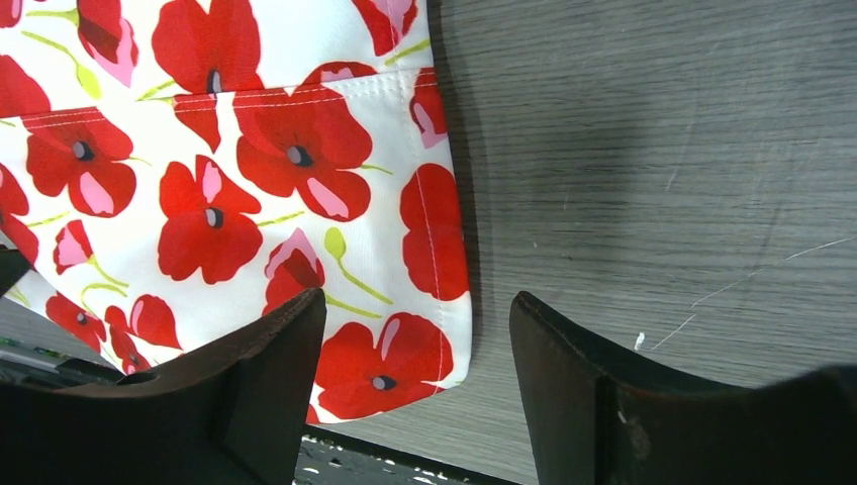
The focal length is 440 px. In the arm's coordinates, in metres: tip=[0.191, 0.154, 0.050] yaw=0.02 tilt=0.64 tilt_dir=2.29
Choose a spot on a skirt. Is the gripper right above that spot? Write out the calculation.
Skirt: at (303, 182)
Where the gripper would land: (443, 271)
Gap right in the image ≈ -0.055 m
Gap up in the image ≈ 0.032 m
Image right, in the arm's axes = (cos(yaw), sin(yaw)) = (cos(0.02), sin(0.02)) = (1.000, 0.020)
Image up, in the arm's axes = (-sin(yaw), cos(yaw)) = (-0.020, 1.000)
Move = gap right × image right + gap up × image up = -0.055 × (1.000, 0.020) + 0.032 × (-0.020, 1.000) = (-0.056, 0.031) m
Target = tip + move = (0.191, 0.154) + (-0.056, 0.031) = (0.135, 0.185) m
Distance to move = √((-0.056)² + 0.031²) = 0.064 m
Lined up (within 0.02 m)? 0.064 ≥ 0.02, so no
